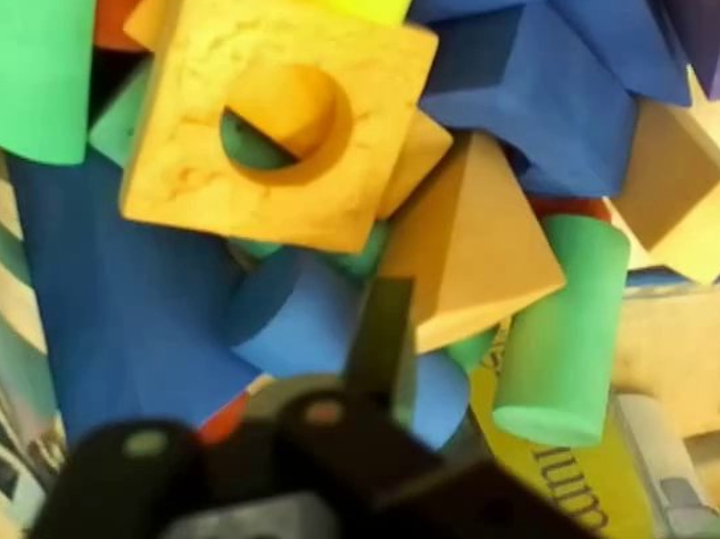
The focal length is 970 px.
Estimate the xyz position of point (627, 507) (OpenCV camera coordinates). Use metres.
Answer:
(0.094, 0.084, 0.336)

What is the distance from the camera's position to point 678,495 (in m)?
0.547

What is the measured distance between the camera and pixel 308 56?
0.914 feet

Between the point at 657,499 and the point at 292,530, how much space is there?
0.830ft

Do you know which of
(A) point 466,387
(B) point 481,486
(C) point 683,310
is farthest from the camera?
(C) point 683,310

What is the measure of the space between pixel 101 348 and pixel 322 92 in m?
0.099

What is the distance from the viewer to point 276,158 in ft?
1.045

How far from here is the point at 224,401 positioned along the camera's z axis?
308 millimetres

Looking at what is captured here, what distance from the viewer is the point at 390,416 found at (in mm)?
116

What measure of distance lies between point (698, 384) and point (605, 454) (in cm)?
30.1

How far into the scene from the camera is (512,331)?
338 mm

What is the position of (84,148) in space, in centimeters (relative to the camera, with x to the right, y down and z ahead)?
(-8.2, -3.7, 30.9)

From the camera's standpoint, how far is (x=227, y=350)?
0.314 meters

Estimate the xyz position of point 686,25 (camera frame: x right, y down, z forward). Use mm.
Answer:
(109, -82, 310)

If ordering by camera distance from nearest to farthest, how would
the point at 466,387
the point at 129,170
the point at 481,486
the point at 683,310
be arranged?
the point at 481,486 < the point at 129,170 < the point at 466,387 < the point at 683,310

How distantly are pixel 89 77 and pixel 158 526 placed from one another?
22.8cm

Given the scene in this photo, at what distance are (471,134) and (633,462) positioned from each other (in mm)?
132

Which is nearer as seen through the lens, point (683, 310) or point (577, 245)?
point (577, 245)

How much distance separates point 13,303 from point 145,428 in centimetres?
21.3

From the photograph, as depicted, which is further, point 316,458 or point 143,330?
point 143,330

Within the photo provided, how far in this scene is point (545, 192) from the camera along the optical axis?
344 millimetres

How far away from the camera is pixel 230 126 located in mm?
310
